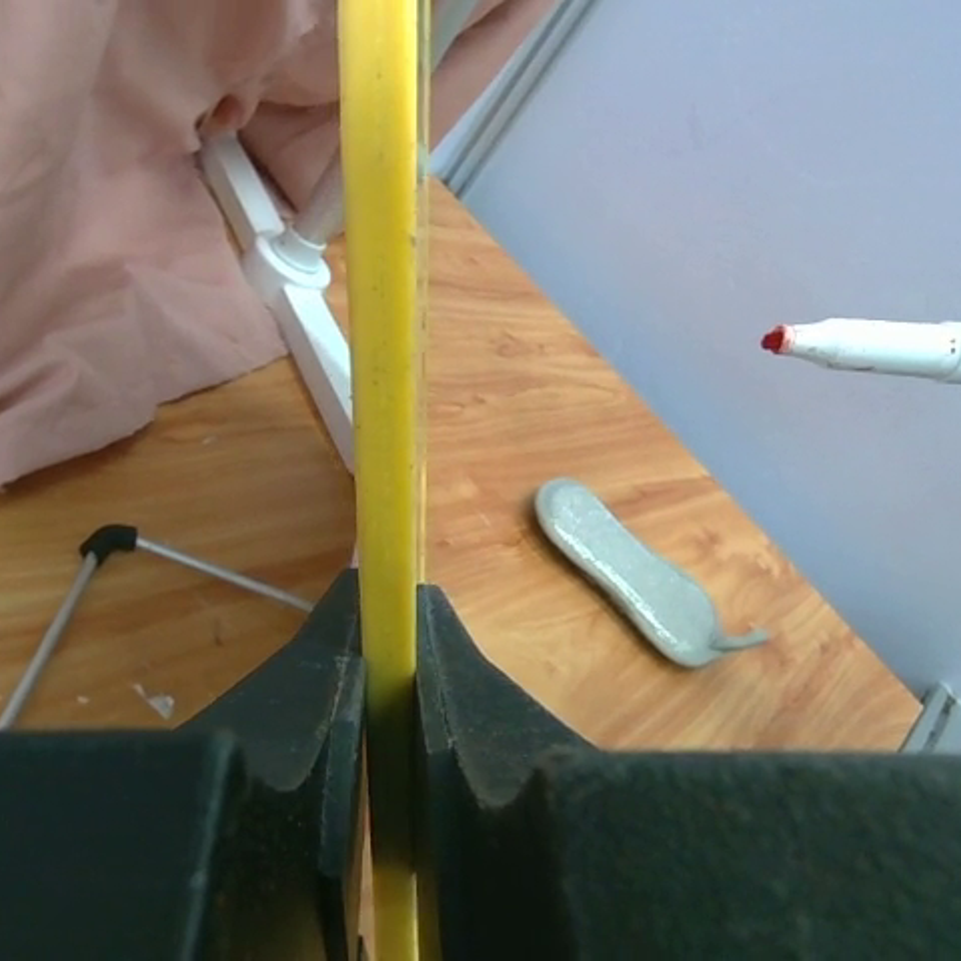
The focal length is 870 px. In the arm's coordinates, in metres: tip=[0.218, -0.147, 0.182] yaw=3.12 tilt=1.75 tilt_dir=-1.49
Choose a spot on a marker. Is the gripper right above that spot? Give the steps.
Marker: at (931, 351)
Spot straight below the gripper: below the picture
Offset right in the picture: about 0.054 m
Offset up in the picture: about 0.014 m
Picture right, in the arm's axes = (cos(yaw), sin(yaw)) = (cos(3.12), sin(3.12)) = (-1.000, 0.022)
Picture up, in the arm's axes = (-sin(yaw), cos(yaw)) = (-0.022, -1.000)
Move = offset right * picture right + offset up * picture up = 0.054 * (-1.000, 0.022) + 0.014 * (-0.022, -1.000) = (-0.054, -0.013) m
Target = tip + move = (0.218, -0.147) + (-0.054, -0.013) = (0.164, -0.160) m
Distance to move = sqrt((-0.054)^2 + (-0.013)^2) = 0.056 m
Lined up (within 0.02 m)? 0.056 >= 0.02, so no
